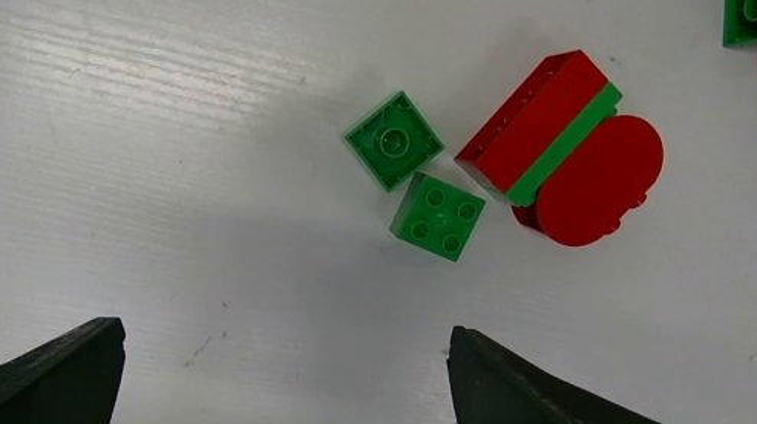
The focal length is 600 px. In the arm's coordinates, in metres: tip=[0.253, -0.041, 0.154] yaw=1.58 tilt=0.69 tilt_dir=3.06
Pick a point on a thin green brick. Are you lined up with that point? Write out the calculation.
Thin green brick: at (523, 195)
Where the gripper would land if lowered straight down: (273, 244)
Offset right in the image ≈ 0.108 m
Offset up in the image ≈ 0.027 m
Image right, in the arm's axes = (cos(yaw), sin(yaw)) = (cos(1.58), sin(1.58)) = (-0.009, 1.000)
Image up, in the arm's axes = (-sin(yaw), cos(yaw)) = (-1.000, -0.009)
Move = offset right * image right + offset up * image up = 0.108 * (-0.009, 1.000) + 0.027 * (-1.000, -0.009) = (-0.028, 0.108) m
New position = tip + move = (0.253, -0.041) + (-0.028, 0.108) = (0.225, 0.067) m
Length of the move = sqrt((-0.028)^2 + 0.108^2) = 0.112 m
Lined up (within 0.02 m)? 0.112 >= 0.02, so no
